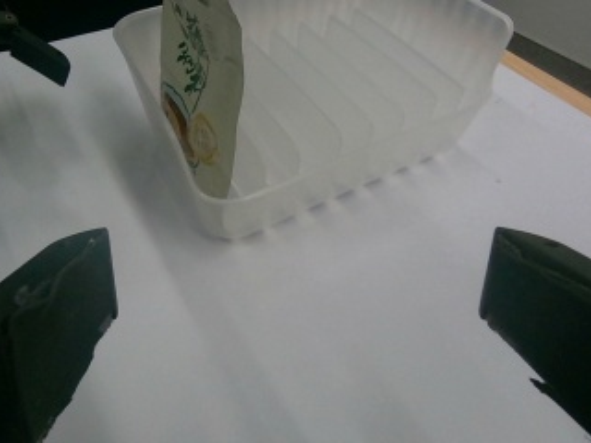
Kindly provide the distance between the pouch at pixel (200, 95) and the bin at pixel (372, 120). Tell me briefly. Around 152 mm, point to point.
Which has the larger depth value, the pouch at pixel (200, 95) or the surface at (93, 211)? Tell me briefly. The surface at (93, 211) is further.
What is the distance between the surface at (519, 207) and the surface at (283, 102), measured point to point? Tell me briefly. ~196 mm
